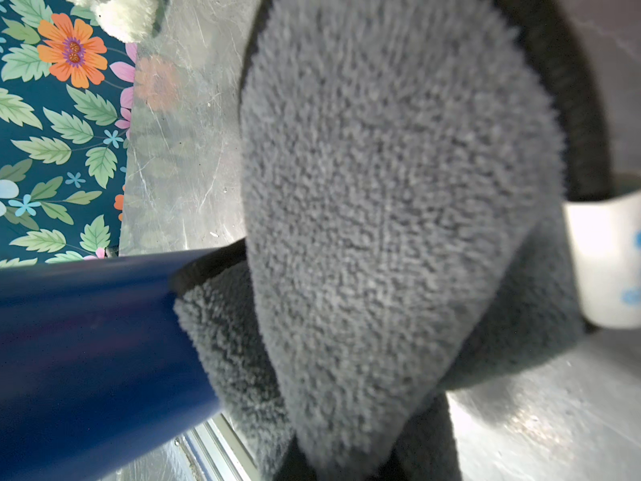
Measure the surface at x=289, y=463 to the surface at x=80, y=152, straight line.
27.5 inches.

Calculate the distance from the surface at x=581, y=313 to the surface at x=508, y=458.
4.4 inches.

What is the Euclidean distance between the surface at x=78, y=166 and the surface at x=122, y=103?
5.7 inches.

Can you tell if the surface at x=78, y=166 is more than 40 inches away from the camera?
No.

